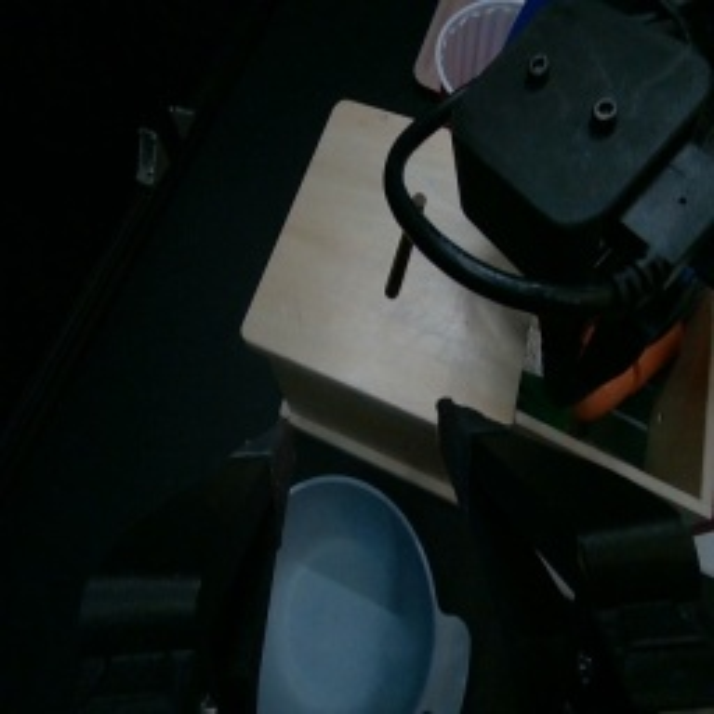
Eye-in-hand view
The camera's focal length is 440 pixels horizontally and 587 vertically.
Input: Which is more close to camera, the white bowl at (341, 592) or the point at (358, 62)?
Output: The white bowl at (341, 592) sits closer.
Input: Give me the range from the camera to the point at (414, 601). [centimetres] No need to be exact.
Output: About 27 centimetres.
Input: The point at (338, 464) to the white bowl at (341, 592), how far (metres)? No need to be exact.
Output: Best guess: 0.07 metres.
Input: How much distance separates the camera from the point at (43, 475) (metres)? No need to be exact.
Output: Around 0.34 metres.
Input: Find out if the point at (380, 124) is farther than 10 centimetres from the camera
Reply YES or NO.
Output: YES
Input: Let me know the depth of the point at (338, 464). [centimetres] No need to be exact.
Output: The depth is 33 centimetres.
